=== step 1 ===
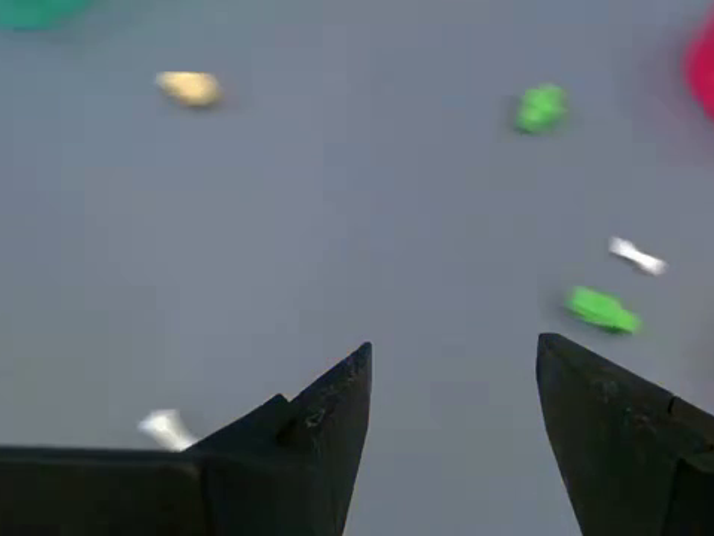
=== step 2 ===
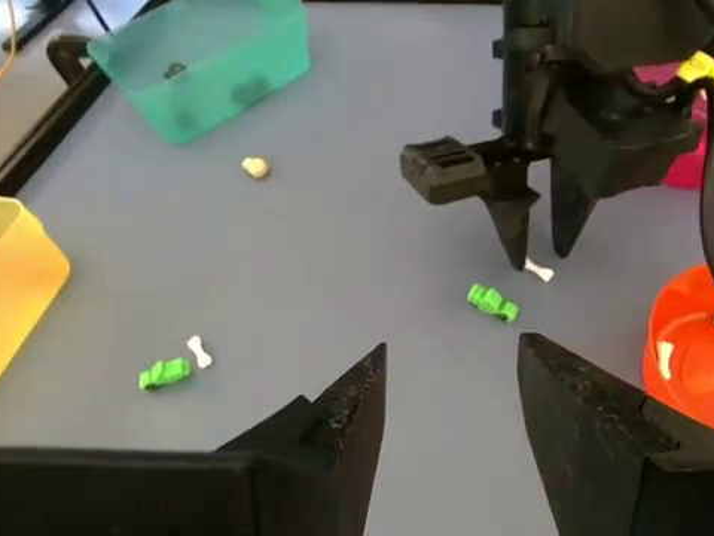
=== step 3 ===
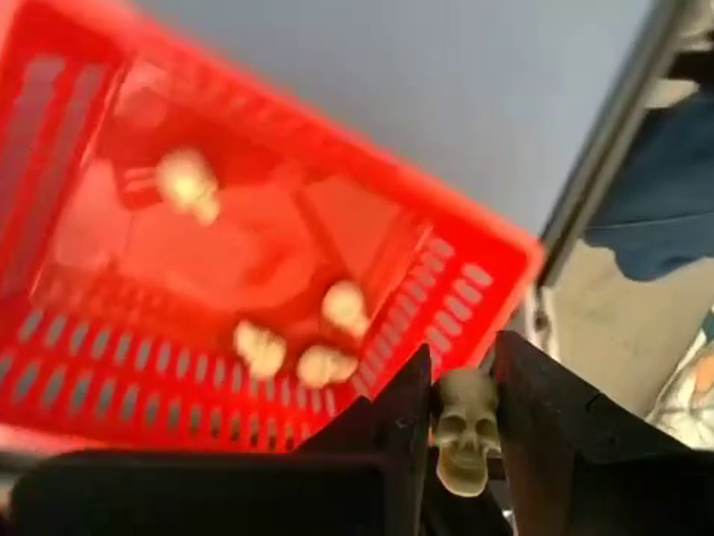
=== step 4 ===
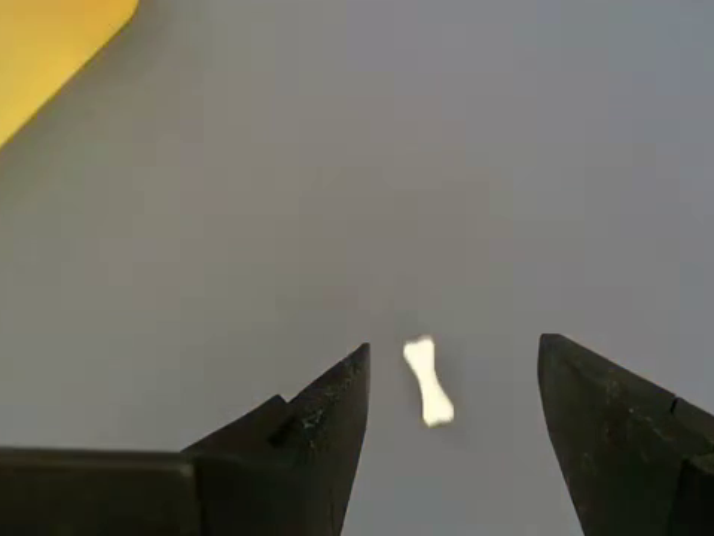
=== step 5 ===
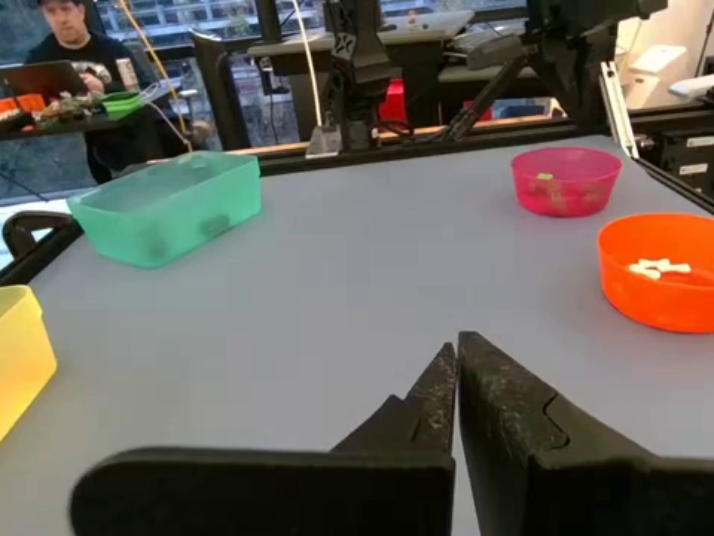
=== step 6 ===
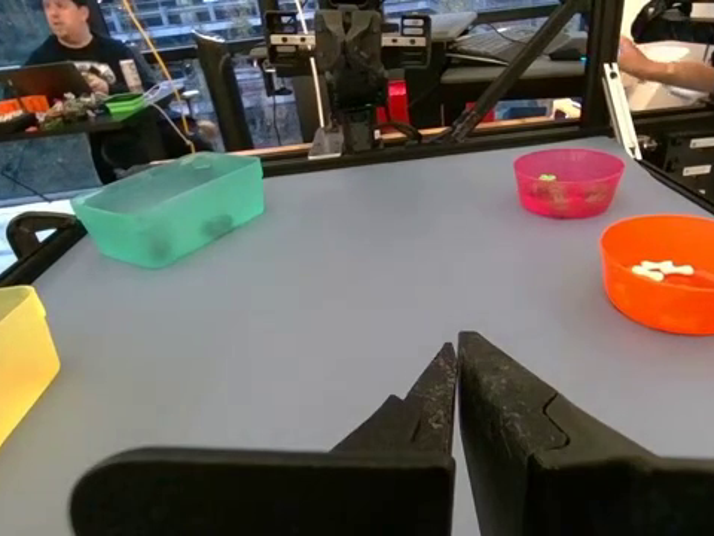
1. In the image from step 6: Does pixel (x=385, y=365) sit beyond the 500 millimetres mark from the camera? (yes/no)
No
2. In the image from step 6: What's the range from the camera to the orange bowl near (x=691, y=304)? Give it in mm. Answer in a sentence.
I'd estimate 301 millimetres.
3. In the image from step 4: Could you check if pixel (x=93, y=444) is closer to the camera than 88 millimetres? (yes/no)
No
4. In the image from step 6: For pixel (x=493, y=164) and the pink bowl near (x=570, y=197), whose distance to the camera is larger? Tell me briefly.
Looks like pixel (x=493, y=164).
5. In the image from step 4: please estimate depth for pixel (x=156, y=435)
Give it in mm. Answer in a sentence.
It's roughly 139 millimetres from the lens.
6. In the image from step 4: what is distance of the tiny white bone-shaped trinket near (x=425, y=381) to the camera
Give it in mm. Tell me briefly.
Approximately 144 millimetres.
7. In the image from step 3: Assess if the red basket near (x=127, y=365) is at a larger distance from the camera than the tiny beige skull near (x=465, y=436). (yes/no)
Yes
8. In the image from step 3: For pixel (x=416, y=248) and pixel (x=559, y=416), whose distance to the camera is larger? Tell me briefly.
Farther: pixel (x=416, y=248)
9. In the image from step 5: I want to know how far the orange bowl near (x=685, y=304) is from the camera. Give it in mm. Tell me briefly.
Approximately 304 millimetres.
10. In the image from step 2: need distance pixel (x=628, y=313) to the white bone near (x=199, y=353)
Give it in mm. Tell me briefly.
Just about 294 millimetres.
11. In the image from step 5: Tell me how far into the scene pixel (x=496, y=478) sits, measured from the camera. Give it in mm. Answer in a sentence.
The depth is 71 millimetres.
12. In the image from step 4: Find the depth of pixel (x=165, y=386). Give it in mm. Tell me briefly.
142 millimetres or so.
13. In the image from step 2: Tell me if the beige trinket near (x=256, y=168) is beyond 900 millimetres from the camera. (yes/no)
No
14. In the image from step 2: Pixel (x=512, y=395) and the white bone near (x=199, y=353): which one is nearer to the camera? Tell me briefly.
Pixel (x=512, y=395), it seems.
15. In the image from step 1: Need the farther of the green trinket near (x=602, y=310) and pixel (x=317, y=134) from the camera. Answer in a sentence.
Pixel (x=317, y=134) is further away.
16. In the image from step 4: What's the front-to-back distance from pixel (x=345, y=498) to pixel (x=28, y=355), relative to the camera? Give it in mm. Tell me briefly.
57 millimetres, approximately.
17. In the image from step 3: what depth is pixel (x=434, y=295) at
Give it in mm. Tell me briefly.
Approximately 193 millimetres.
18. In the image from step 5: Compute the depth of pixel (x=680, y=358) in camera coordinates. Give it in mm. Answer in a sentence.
It's about 302 millimetres away.
